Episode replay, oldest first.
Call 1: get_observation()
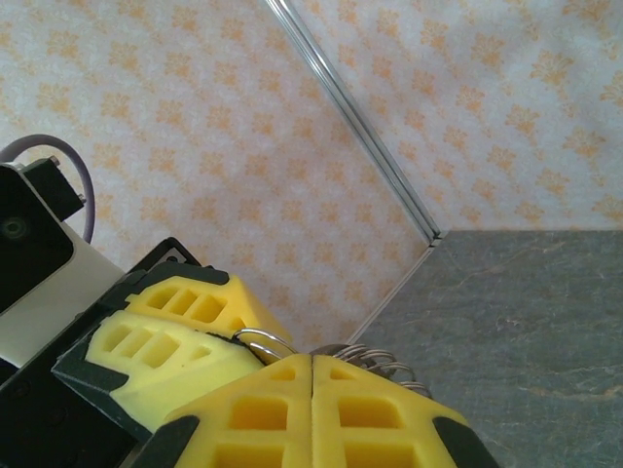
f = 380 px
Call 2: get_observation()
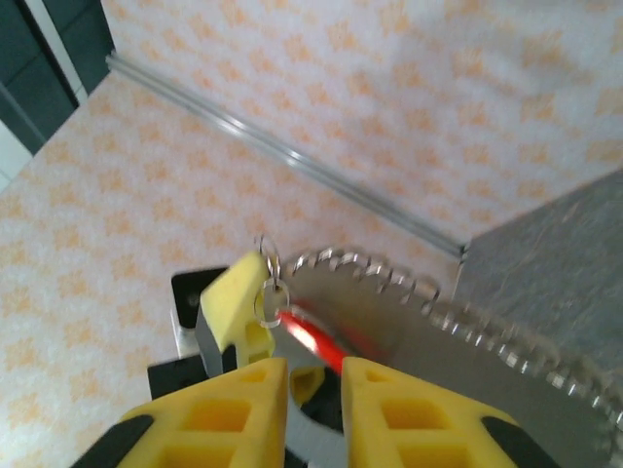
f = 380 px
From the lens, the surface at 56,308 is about 70.8 cm away.
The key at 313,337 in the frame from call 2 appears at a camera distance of 14.7 cm.
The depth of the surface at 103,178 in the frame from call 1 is 68.5 cm.
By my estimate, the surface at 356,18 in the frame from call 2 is 55.7 cm from the camera.
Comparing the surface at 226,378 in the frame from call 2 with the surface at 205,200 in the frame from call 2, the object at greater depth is the surface at 205,200 in the frame from call 2.
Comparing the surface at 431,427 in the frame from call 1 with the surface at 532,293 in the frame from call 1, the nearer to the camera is the surface at 431,427 in the frame from call 1.
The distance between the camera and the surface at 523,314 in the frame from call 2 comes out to 60.5 cm.
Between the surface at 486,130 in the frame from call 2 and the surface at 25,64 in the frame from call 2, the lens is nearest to the surface at 486,130 in the frame from call 2.
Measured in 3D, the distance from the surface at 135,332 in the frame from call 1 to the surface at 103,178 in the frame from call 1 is 66.5 cm.
